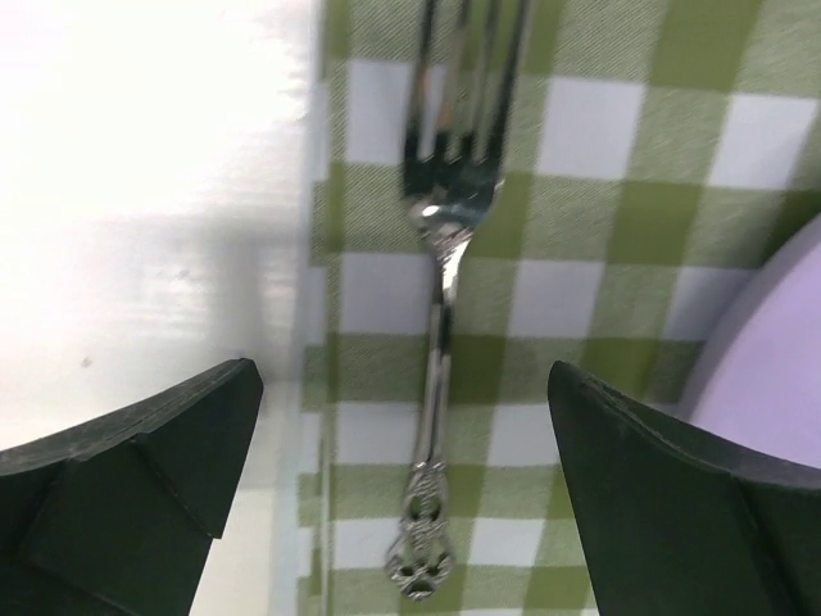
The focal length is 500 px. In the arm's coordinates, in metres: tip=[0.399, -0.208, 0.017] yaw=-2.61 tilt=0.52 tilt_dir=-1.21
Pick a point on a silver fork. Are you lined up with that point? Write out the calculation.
Silver fork: at (449, 191)
Going straight down, the gripper lands at: (399, 362)
Error right in the picture: about 0.013 m
Error up in the picture: about 0.052 m
Picture right, in the arm's axes = (cos(yaw), sin(yaw)) = (cos(-2.61), sin(-2.61)) = (-0.862, -0.507)
Picture up, in the arm's axes = (-sin(yaw), cos(yaw)) = (0.507, -0.862)
Move = error right * picture right + error up * picture up = 0.013 * (-0.862, -0.507) + 0.052 * (0.507, -0.862) = (0.015, -0.051) m
Goal = tip + move = (0.399, -0.208) + (0.015, -0.051) = (0.414, -0.259) m
Distance to move = sqrt(0.015^2 + (-0.051)^2) = 0.053 m
Lined up (within 0.02 m)? 0.053 >= 0.02, so no
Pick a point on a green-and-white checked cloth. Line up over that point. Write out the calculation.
Green-and-white checked cloth: at (665, 146)
Going straight down, the gripper lands at: (399, 362)
Error right in the picture: about 0.072 m
Error up in the picture: about 0.063 m
Picture right, in the arm's axes = (cos(yaw), sin(yaw)) = (cos(-2.61), sin(-2.61)) = (-0.862, -0.507)
Picture up, in the arm's axes = (-sin(yaw), cos(yaw)) = (0.507, -0.862)
Move = error right * picture right + error up * picture up = 0.072 * (-0.862, -0.507) + 0.063 * (0.507, -0.862) = (-0.030, -0.091) m
Goal = tip + move = (0.399, -0.208) + (-0.030, -0.091) = (0.369, -0.299) m
Distance to move = sqrt((-0.030)^2 + (-0.091)^2) = 0.096 m
Lined up already (within 0.02 m)? 0.096 >= 0.02, so no
